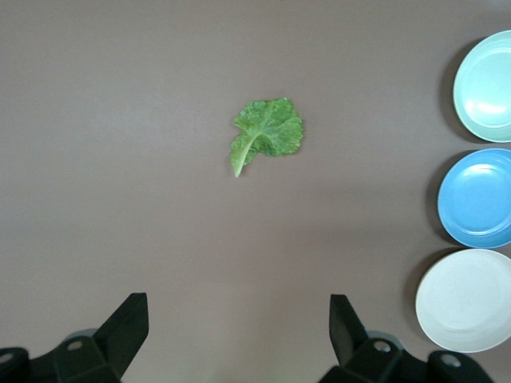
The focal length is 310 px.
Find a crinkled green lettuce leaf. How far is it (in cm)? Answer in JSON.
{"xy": [270, 125], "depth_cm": 58.7}
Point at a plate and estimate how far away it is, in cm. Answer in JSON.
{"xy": [474, 195], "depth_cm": 60.3}
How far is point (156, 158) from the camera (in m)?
0.611
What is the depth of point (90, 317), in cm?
66.1
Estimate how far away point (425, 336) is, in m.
0.659
